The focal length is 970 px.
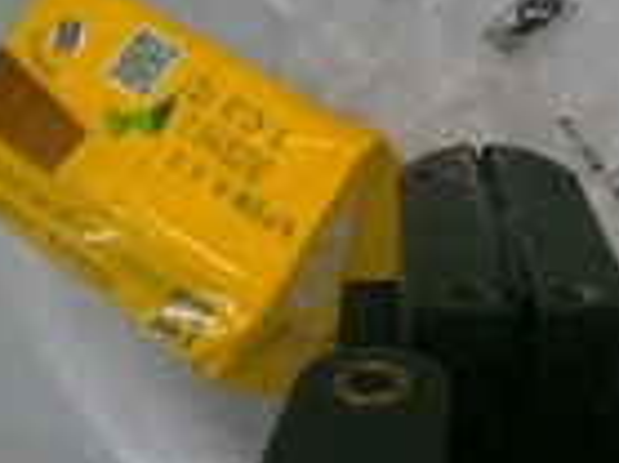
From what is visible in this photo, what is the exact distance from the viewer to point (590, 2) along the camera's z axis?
23.6cm

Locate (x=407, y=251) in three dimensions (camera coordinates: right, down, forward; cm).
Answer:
(0.9, 0.2, 9.0)

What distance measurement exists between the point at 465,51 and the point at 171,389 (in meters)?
0.113

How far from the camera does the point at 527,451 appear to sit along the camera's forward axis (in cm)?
8.1

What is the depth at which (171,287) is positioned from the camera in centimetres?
13.2

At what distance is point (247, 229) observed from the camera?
5.16 inches

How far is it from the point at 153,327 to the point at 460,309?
61 millimetres

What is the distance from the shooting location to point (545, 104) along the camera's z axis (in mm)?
233

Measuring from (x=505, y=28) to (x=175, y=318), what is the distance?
0.477 ft

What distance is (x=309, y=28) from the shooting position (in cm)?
26.5

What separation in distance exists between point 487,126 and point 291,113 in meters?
0.114

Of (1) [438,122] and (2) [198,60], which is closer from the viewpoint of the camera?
(2) [198,60]

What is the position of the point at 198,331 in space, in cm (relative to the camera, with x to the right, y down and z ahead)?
(-1.4, 1.3, 12.9)

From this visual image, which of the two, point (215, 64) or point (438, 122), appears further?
point (438, 122)

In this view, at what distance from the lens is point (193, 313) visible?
0.130 meters

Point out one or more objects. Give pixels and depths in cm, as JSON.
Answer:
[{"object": "carton", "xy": [135, 171], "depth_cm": 13.9}]

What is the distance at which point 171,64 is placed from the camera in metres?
0.142
